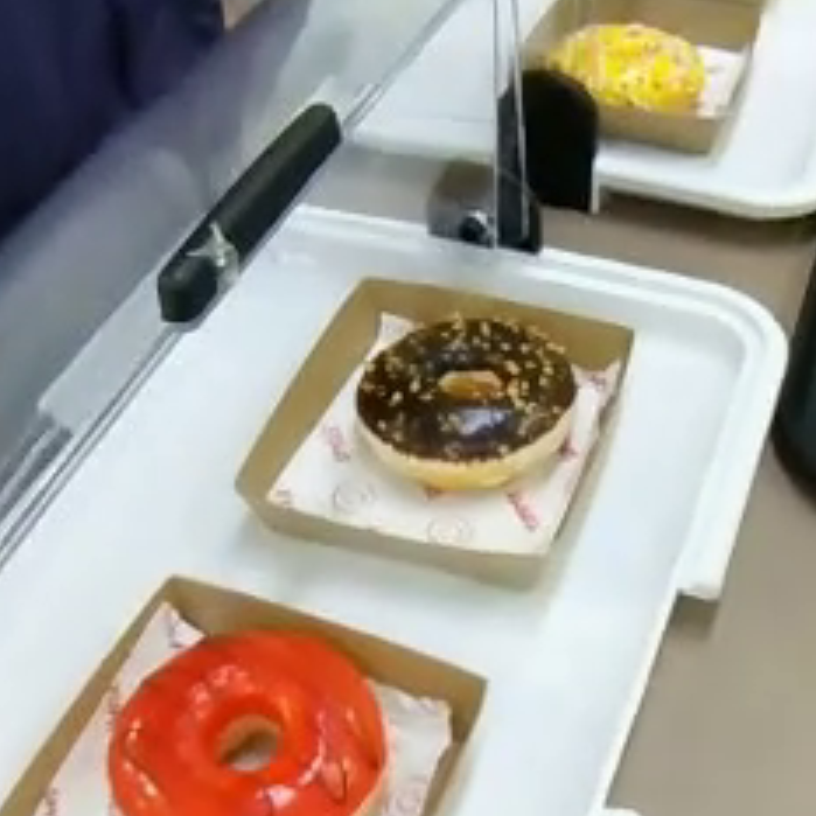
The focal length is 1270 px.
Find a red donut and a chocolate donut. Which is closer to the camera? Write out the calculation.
Red donut: pixel (285, 691), depth ~ 42.7 cm
Chocolate donut: pixel (464, 404), depth ~ 53.1 cm
Compare the depths: 42.7 < 53.1
Answer: red donut
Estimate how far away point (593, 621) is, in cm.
48.9
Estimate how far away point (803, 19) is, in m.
0.816
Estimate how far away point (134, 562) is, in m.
0.519
